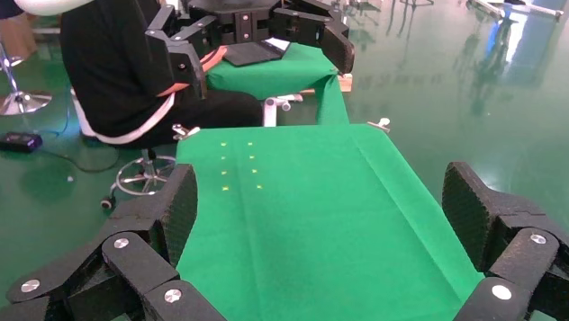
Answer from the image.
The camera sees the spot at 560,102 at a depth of 2.67 m.
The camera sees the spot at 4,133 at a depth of 2.30 m.
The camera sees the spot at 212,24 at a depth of 0.28 m.
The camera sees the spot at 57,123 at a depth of 2.38 m.
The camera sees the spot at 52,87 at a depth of 2.80 m.
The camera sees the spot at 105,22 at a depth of 1.15 m.
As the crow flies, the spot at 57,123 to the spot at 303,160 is 2.04 m.
